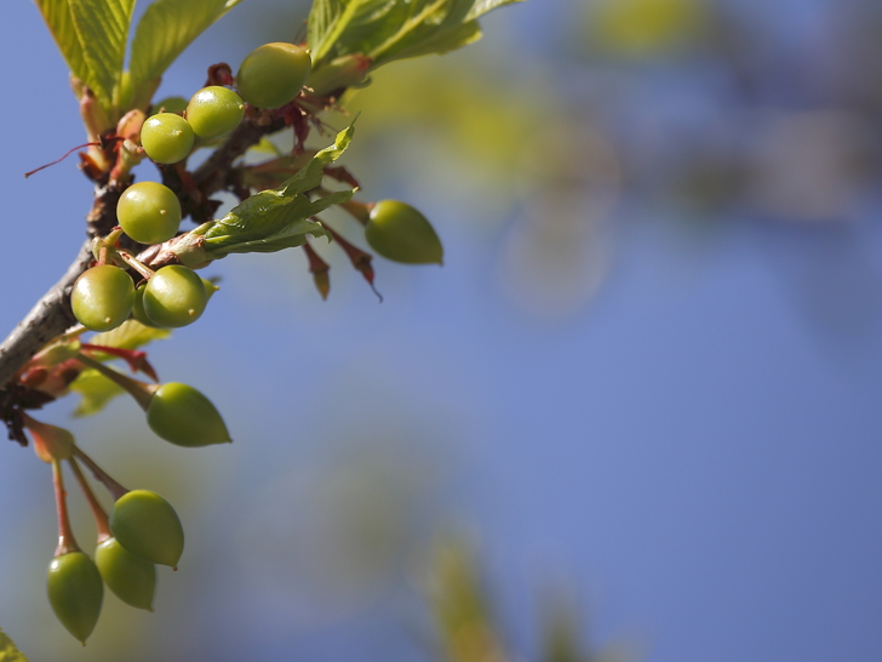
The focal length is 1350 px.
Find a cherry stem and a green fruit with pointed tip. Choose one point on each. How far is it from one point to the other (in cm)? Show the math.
Cherry stem: at (62, 515), depth ≈ 17.7 cm
Green fruit with pointed tip: at (75, 593), depth ≈ 16.8 cm
Gap across the image ≈ 0.9 cm
Depth gap = 17.7 − 16.8 = 0.9 cm
Straight-line distance = √(gap across the image² + depth gap²) = √(0.9² + 0.9²) = 1.3 cm
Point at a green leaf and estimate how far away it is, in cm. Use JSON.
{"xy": [407, 11], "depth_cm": 17.6}
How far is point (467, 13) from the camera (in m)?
0.178
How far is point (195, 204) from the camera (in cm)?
17.2
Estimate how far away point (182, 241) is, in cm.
15.2
